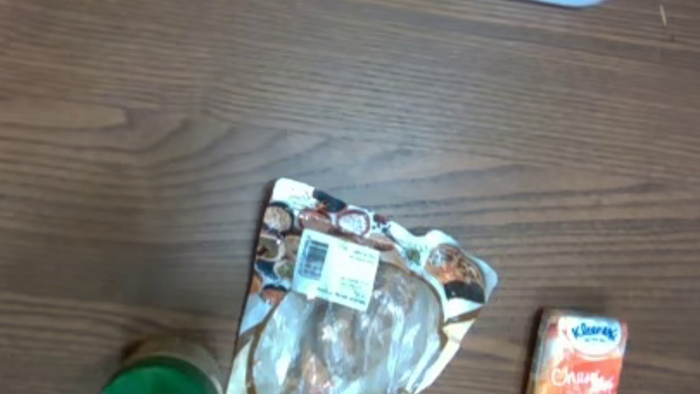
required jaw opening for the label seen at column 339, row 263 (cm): 4.8
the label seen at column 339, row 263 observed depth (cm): 34.0
